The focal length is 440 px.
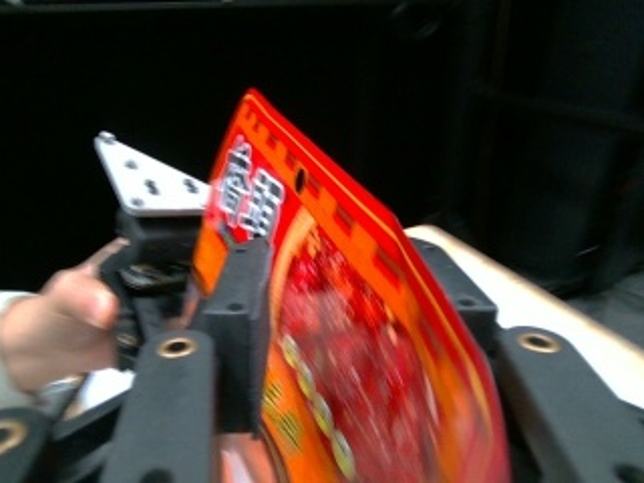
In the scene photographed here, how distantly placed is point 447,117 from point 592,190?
0.55 m

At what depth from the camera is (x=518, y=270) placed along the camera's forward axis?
1.81 metres

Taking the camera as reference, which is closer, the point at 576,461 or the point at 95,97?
the point at 576,461

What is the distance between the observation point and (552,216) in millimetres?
1646

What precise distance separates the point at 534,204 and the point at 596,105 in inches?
15.04

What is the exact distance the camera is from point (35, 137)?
1013 mm

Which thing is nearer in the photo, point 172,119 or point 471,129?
point 172,119

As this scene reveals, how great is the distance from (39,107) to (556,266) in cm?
176.4

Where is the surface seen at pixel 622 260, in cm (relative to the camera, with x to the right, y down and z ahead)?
(110.8, 7.0, 167.5)

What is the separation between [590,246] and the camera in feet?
5.30

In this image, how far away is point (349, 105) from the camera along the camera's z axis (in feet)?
4.65

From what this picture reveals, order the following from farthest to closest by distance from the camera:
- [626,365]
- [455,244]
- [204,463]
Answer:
[455,244] > [626,365] > [204,463]

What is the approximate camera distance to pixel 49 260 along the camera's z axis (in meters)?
1.16

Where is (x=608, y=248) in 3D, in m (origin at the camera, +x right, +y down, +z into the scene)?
(0.997, 0.024, 1.579)

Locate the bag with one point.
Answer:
(343, 333)

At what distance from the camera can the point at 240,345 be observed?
74 millimetres

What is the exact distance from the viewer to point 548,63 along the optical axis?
4.644 ft

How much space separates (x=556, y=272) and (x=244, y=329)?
74.09 inches
